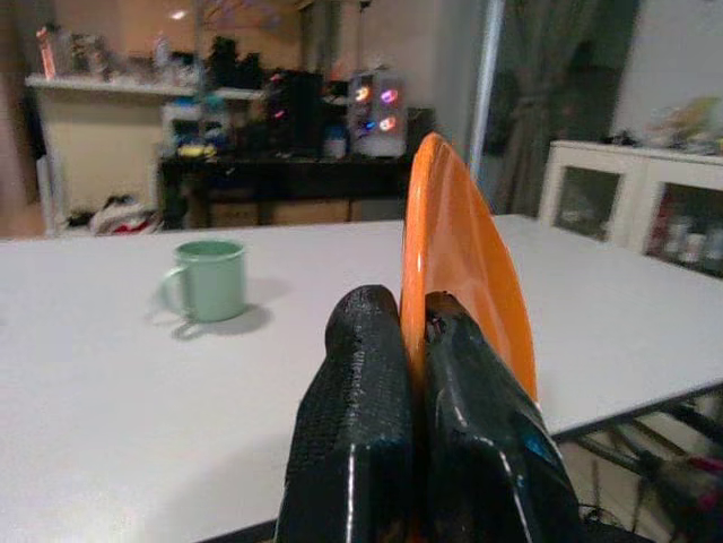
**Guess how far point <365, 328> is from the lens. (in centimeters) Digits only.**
7.4

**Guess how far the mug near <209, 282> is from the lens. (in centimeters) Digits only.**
50.4

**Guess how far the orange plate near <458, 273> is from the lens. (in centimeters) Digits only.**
18.7

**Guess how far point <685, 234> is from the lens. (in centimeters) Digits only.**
119.6

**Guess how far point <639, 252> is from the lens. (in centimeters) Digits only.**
127.4

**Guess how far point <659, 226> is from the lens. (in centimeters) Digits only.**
124.0

